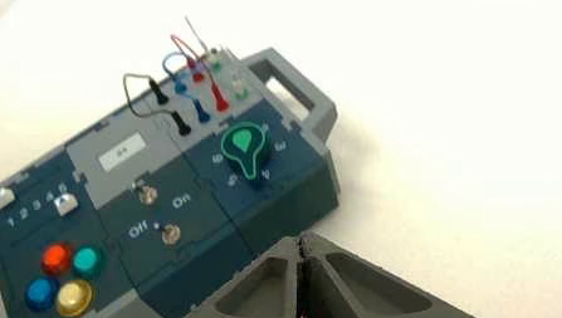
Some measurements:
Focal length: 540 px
<question>Between the surface at (x=6, y=186) and the surface at (x=543, y=294), which is further from where the shot was taken? Format: JSON</question>
<answer>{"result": "surface at (x=6, y=186)"}</answer>
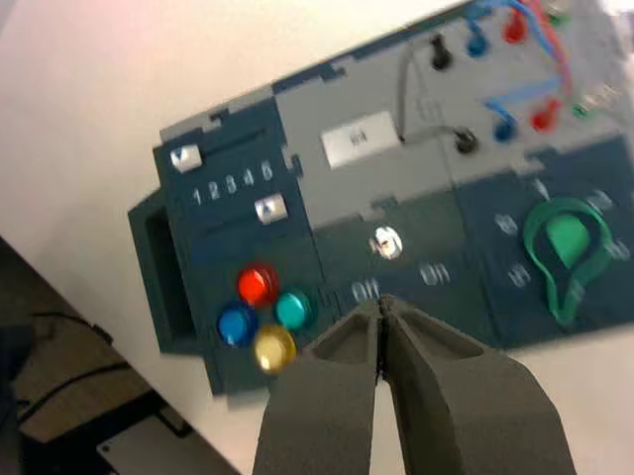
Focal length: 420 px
<question>Between the surface at (x=443, y=116) and the surface at (x=163, y=335), which is further from where the shot was taken? Format: JSON</question>
<answer>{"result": "surface at (x=163, y=335)"}</answer>
